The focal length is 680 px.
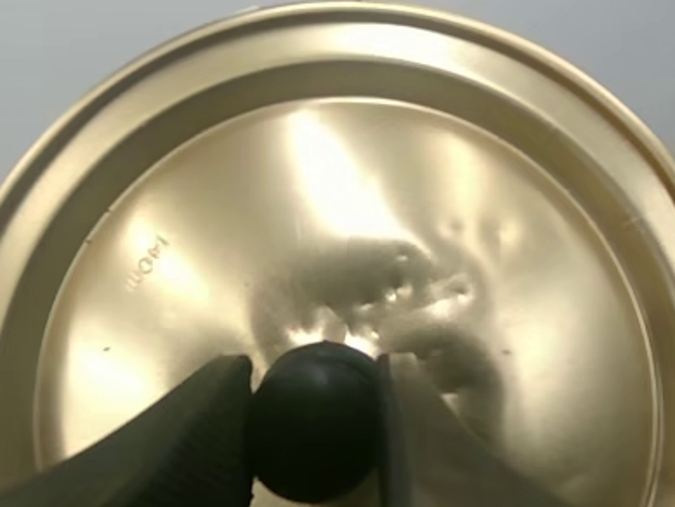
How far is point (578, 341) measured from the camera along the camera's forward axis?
0.457 ft

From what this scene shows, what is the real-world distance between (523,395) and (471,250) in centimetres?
3.2

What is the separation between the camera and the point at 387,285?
0.145 metres

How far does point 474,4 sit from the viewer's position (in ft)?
1.523

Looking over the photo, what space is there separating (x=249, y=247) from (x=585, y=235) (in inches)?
2.86

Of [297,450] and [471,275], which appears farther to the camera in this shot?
[471,275]

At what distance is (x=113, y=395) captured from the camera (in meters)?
0.151

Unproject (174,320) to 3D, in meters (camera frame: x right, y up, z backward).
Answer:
(-0.035, -0.014, -0.150)

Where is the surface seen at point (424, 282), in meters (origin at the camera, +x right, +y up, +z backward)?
(0.019, -0.006, -0.145)

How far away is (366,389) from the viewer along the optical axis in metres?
0.123

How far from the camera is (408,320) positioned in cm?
14.4

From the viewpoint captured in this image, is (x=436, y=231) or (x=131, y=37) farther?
(x=131, y=37)

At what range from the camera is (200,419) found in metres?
0.100

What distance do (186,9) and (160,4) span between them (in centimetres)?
1.7

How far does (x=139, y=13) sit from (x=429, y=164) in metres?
0.355

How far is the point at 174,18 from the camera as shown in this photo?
443 millimetres

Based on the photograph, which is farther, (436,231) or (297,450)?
(436,231)

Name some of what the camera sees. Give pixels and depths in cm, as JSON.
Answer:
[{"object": "lid", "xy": [339, 217], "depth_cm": 14.7}]
